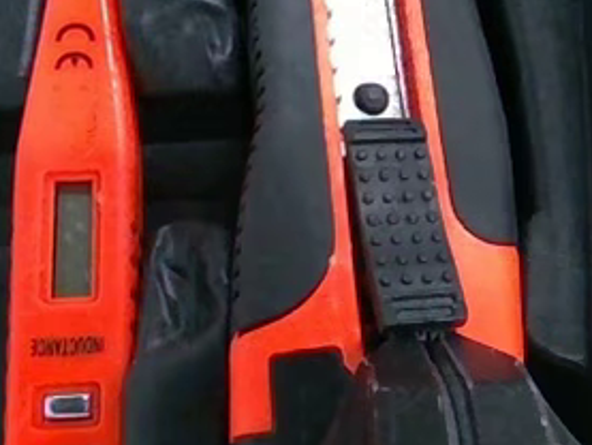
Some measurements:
Give me the depth of the utility knife at (357, 58).
[A] 121mm
[B] 213mm
Answer: A
Measure the utility knife at (357, 58) to the spot at (43, 99), straight line.
[A] 74mm
[B] 44mm
[C] 208mm
[D] 124mm
Answer: B
Can you tell how far the spot at (43, 99) is from the camera?
[A] 124mm
[B] 65mm
Answer: A
Camera distance of the spot at (441, 264)?
[A] 57mm
[B] 105mm
[C] 31mm
Answer: B
In this picture, how far from the camera is the spot at (54, 210)?
[A] 462mm
[B] 293mm
[C] 186mm
[D] 118mm
Answer: D
How far is the spot at (291, 144) from me, looking through this camera?
[A] 68mm
[B] 112mm
[C] 41mm
Answer: B
Estimate the distance from the camera to the spot at (107, 67).
[A] 176mm
[B] 349mm
[C] 124mm
[D] 248mm
Answer: C
